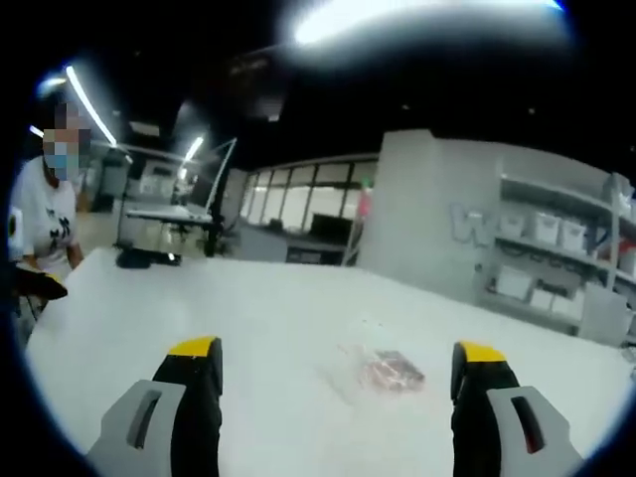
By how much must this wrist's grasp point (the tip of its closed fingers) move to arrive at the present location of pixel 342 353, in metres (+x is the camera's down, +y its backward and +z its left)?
(0.104, -0.159, -0.005)

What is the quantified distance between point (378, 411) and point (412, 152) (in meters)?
3.157

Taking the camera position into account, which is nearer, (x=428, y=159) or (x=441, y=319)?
(x=441, y=319)

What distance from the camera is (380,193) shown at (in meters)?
2.991

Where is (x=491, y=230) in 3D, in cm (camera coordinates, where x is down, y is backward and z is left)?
(-19.1, -191.2, -184.0)

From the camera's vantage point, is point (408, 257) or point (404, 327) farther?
point (408, 257)

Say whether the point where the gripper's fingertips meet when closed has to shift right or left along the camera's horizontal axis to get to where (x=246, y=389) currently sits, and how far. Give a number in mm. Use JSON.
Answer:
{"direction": "left", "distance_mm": 97}

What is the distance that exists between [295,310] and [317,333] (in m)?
0.090

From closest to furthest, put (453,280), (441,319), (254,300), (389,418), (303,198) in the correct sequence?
1. (389,418)
2. (254,300)
3. (441,319)
4. (453,280)
5. (303,198)

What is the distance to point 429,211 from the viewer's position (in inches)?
97.09

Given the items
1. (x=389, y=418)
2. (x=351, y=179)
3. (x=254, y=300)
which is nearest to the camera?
(x=389, y=418)

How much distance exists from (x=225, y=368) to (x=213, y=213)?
62.1 centimetres

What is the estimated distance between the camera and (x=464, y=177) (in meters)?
2.179

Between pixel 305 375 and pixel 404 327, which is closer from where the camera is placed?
pixel 305 375

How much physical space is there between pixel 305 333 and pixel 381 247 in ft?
8.755

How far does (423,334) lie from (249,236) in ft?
8.153

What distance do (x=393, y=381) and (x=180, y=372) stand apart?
255 millimetres

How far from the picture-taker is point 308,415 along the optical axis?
0.497 ft

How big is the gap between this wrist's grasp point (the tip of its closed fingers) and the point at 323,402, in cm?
11.7

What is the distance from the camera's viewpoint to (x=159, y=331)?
190mm

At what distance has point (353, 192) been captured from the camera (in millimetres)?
3712

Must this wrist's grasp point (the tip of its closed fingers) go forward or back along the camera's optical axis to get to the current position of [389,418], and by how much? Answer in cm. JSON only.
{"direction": "forward", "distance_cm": 3.0}

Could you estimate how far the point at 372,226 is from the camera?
118.84 inches

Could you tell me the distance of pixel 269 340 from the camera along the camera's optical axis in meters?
0.274

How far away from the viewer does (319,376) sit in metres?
0.220

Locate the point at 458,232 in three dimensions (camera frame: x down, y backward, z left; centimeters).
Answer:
(-17.4, -219.0, -151.9)

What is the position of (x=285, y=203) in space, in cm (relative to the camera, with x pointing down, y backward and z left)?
(-102.5, -483.0, 107.7)
